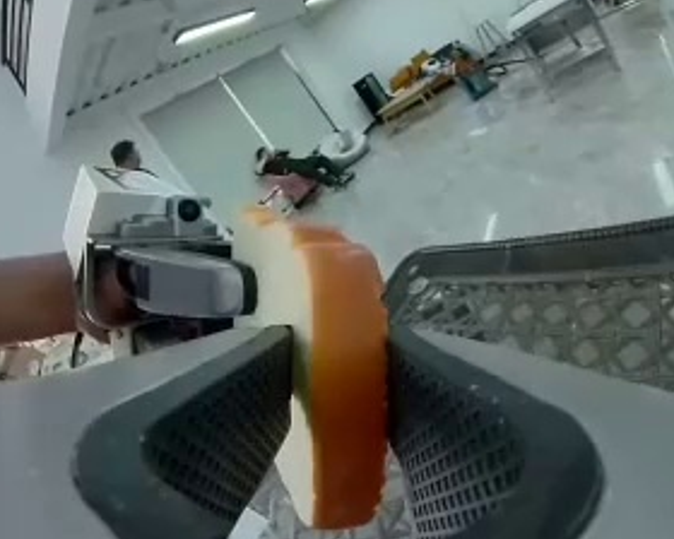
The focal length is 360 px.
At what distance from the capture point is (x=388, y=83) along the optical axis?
6.507m

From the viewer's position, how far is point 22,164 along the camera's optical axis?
310.4 centimetres

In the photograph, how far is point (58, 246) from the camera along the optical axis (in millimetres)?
3400

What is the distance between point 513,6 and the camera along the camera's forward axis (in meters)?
4.614

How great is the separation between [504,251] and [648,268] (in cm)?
18.2

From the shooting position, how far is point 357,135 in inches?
239.64

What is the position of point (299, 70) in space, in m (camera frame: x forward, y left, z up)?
(5.888, 0.694, 3.566)

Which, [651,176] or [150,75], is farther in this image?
[150,75]

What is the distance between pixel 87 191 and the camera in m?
0.220

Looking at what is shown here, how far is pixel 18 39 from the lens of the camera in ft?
7.803

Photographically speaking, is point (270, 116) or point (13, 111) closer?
point (13, 111)

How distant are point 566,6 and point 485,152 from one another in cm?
149.0

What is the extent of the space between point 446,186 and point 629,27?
112.88 inches

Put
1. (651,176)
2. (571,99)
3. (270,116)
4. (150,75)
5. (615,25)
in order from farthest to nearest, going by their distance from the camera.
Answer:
(270,116)
(150,75)
(615,25)
(571,99)
(651,176)

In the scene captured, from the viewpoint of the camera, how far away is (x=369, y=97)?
638.4cm

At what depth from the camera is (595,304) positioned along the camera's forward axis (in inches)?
12.95

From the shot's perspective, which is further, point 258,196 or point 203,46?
point 258,196

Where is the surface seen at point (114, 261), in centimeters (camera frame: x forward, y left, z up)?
(21.0, 13.8, -0.1)

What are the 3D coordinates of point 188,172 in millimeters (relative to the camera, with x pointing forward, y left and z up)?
(4629, 2040, 1253)

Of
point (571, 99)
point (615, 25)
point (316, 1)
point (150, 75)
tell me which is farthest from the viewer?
point (316, 1)

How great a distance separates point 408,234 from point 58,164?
3.805m

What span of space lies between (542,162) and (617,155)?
564 mm

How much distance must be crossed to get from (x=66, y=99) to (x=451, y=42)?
606.2cm
